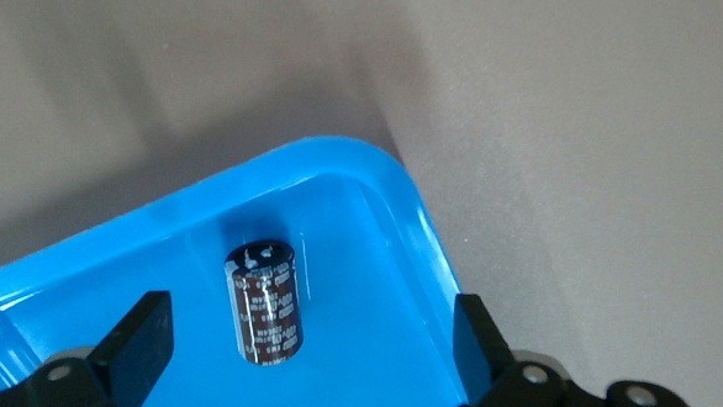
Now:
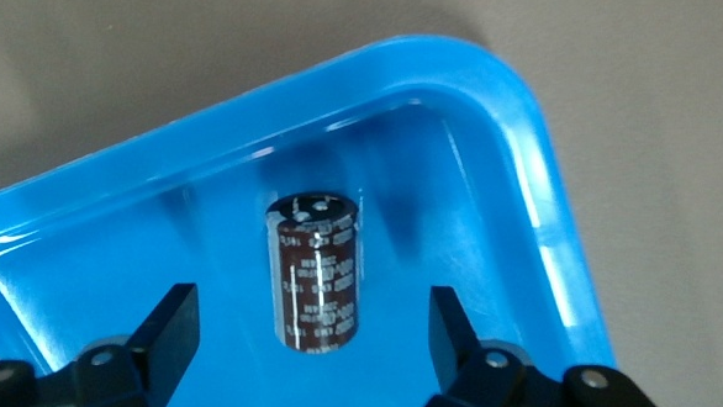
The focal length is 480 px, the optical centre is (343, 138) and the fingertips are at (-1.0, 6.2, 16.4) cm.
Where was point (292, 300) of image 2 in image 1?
[249, 327]
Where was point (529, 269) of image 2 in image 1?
[427, 293]
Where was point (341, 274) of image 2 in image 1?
[283, 305]
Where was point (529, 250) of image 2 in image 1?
[424, 281]
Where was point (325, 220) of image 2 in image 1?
[267, 266]
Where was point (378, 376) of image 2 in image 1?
[325, 378]
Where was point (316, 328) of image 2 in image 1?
[268, 347]
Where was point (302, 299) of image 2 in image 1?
[255, 326]
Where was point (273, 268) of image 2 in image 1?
[232, 304]
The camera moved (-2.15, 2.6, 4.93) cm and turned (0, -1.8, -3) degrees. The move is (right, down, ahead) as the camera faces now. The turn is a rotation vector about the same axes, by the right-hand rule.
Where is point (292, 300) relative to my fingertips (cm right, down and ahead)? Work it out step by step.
In image 1: (249, 327)
Lens distortion: small
With the camera's turn undone = (249, 327) rotated by (0, 1.8, 3) degrees = (255, 321)
Disparity in x = 255 − 292 = -37 px
Pixels from centre = 255 − 343 = -88 px
Depth = (focal length × move right − pixels from centre × move ahead) ÷ disparity = (480 × (-2.15) − (-88) × 4.93) ÷ (-37) = (-1032 − (-433.84)) ÷ (-37) = -598.16 ÷ (-37) = 16.2 cm
Right of the camera = (x − centre x) × depth ÷ focal length = (292 − 343) × 16.2 ÷ 480 = -1.7 cm
Down from the camera = (y − centre y) × depth ÷ focal length = (300 − 138) × 16.2 ÷ 480 = 5.5 cm
Offset = (right, down, depth) − fingertips = (-1.7, 5.5, 16.2) − (-1.0, 6.2, 16.4) = (-0.7, -0.7, -0.2) cm
Between the fingers? yes
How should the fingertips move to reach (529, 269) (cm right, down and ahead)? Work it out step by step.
In image 1: (427, 293)
Lens distortion: small
With the camera's turn undone = (427, 293) rotated by (0, 1.8, 3) degrees = (434, 298)
Disparity in x = 434 − 529 = -95 px
Pixels from centre = 434 − 343 = 91 px
Depth = (focal length × move right − pixels from centre × move ahead) ÷ disparity = (480 × (-2.15) − 91 × 4.93) ÷ (-95) = (-1032 − 448.63) ÷ (-95) = -1480.63 ÷ (-95) = 15.6 cm
Right of the camera = (x − centre x) × depth ÷ focal length = (529 − 343) × 15.6 ÷ 480 = 6.0 cm
Down from the camera = (y − centre y) × depth ÷ focal length = (269 − 138) × 15.6 ÷ 480 = 4.3 cm
Offset = (right, down, depth) − fingertips = (6.0, 4.3, 15.6) − (-1.0, 6.2, 16.4) = (7.0, -1.9, -0.8) cm
Between the fingers? no
